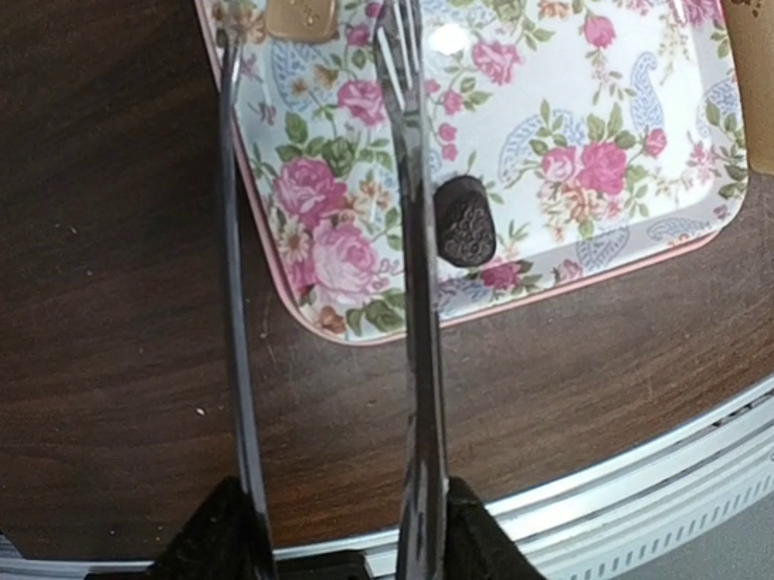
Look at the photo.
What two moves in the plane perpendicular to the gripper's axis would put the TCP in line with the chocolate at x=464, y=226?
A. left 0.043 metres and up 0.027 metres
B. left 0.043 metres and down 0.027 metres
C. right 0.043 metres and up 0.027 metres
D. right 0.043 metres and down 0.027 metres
C.
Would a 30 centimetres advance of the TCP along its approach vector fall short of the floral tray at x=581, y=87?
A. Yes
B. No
B.
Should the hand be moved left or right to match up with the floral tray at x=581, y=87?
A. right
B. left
A.
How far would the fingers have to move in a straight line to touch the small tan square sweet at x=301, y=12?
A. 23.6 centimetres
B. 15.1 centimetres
B.
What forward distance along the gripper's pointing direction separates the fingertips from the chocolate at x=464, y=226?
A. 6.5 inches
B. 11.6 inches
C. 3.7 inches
C.
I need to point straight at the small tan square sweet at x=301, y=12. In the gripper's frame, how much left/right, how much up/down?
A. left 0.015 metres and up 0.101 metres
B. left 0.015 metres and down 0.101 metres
A.
